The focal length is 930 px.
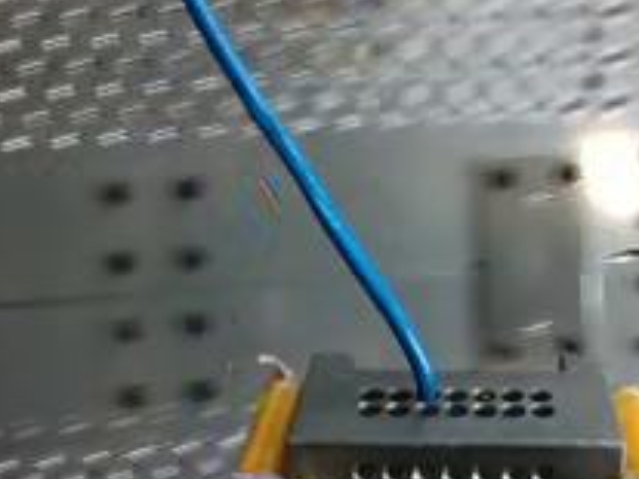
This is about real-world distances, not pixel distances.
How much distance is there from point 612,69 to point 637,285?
0.101 meters

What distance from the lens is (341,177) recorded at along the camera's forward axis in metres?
0.419

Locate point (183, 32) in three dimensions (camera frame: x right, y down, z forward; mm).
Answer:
(-57, -88, 413)

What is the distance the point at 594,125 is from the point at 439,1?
0.089m

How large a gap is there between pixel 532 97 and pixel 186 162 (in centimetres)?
15.6

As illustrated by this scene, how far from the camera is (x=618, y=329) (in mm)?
424

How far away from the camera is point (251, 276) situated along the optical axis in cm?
42.4

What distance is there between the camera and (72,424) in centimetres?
43.3

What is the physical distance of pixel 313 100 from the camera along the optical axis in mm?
415

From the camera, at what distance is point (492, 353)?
424mm

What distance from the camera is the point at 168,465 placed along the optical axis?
434 mm

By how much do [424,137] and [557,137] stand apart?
61 mm

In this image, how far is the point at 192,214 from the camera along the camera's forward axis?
0.422 metres

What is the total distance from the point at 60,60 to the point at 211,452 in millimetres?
184

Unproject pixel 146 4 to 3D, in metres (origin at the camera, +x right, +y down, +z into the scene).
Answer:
(-0.072, -0.099, 0.412)

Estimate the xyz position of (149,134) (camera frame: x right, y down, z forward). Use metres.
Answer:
(-0.072, -0.045, 0.418)

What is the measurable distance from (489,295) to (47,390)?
0.661 feet

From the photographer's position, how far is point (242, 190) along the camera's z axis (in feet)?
1.378
